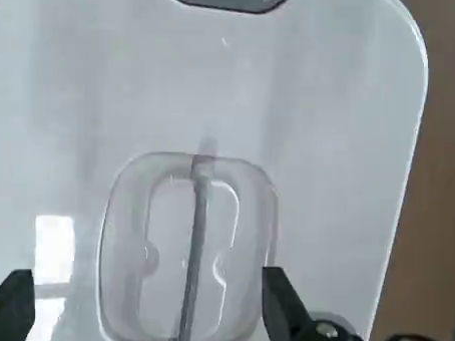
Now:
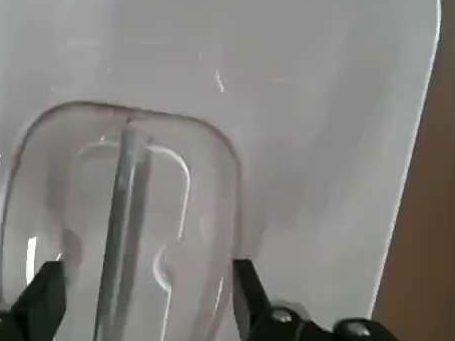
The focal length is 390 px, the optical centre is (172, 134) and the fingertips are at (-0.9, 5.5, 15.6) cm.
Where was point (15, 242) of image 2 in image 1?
[109, 255]
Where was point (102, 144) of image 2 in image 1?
[172, 181]
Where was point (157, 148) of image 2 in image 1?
[216, 183]
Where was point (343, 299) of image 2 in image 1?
[353, 294]
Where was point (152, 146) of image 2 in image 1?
[213, 182]
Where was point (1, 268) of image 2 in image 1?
[100, 275]
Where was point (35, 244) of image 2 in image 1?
[124, 256]
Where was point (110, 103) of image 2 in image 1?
[179, 152]
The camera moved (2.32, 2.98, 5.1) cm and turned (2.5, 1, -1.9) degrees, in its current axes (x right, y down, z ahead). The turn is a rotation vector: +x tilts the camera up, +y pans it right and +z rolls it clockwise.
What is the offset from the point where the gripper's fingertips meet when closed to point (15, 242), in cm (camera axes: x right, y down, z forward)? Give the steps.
Match in image 1: (109, 255)
Lens distortion: small
Without the rotation = (109, 255) rotated by (-2.5, -1, 1.9) degrees = (97, 272)
Shift in x = 97 - 15 = 82 px
Pixels from centre = 97 - 172 = -75 px
Depth = (focal length * move right - pixels from centre * move ahead) / shift = (390 * 2.32 - (-75) * 5.1) / 82 = (904.8 - (-382.5)) / 82 = 1287.3 / 82 = 15.7 cm
Right of the camera = (x - centre x) * depth / focal length = (15 - 172) * 15.7 / 390 = -6.3 cm
Down from the camera = (y - centre y) * depth / focal length = (242 - 134) * 15.7 / 390 = 4.3 cm
From the fingertips = (right, down, depth) - fingertips = (-6.3, 4.3, 15.7) - (-0.9, 5.5, 15.6) = (-5.4, -1.2, 0.1) cm
Would closing now pinch that exact spot? no
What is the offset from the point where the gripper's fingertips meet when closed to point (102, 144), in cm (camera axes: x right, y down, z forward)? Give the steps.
Match in image 1: (172, 181)
Lens distortion: small
Without the rotation = (172, 181) rotated by (-2.5, -1, 1.9) degrees = (163, 198)
Shift in x = 163 - 102 = 61 px
Pixels from centre = 163 - 172 = -9 px
Depth = (focal length * move right - pixels from centre * move ahead) / shift = (390 * 2.32 - (-9) * 5.1) / 61 = (904.8 - (-45.9)) / 61 = 950.7 / 61 = 15.6 cm
Right of the camera = (x - centre x) * depth / focal length = (102 - 172) * 15.6 / 390 = -2.8 cm
Down from the camera = (y - centre y) * depth / focal length = (144 - 134) * 15.6 / 390 = 0.4 cm
From the fingertips = (right, down, depth) - fingertips = (-2.8, 0.4, 15.6) - (-0.9, 5.5, 15.6) = (-1.9, -5.1, 0.0) cm
Would closing now pinch that exact spot? no
